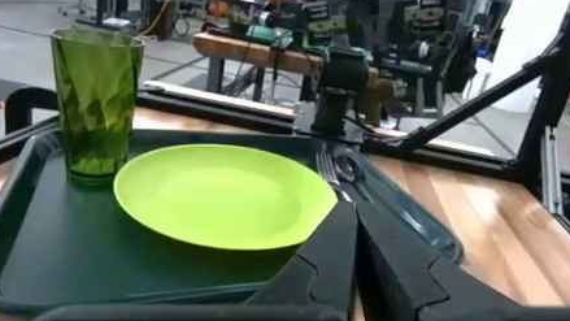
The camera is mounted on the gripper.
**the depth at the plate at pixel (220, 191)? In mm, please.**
509 millimeters

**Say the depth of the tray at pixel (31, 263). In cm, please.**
35.5 centimeters

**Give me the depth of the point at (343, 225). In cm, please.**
8.9 centimeters

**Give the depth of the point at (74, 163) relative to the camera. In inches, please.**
19.1 inches

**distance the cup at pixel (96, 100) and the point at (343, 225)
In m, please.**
0.425 meters

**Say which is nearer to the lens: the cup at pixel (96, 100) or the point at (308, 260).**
the point at (308, 260)

